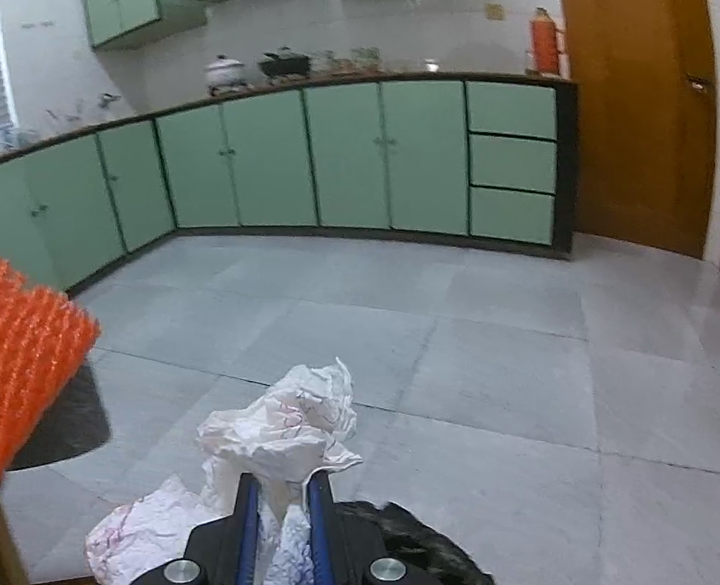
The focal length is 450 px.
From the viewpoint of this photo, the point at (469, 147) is 6 feet away.
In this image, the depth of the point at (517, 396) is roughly 3 feet.
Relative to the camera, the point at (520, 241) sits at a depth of 6 feet.
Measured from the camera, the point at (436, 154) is 6 feet away.
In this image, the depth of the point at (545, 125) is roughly 5 feet.
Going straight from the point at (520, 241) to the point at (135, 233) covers 6 feet.
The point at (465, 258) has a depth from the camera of 6 feet.
